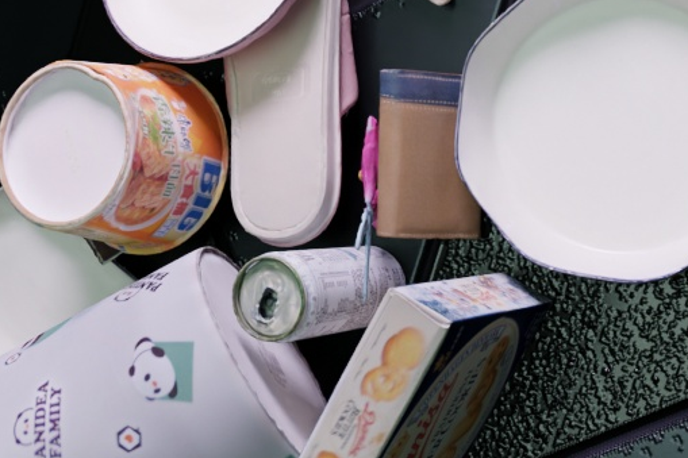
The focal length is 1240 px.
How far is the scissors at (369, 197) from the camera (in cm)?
85.3
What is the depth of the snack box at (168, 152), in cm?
99.9
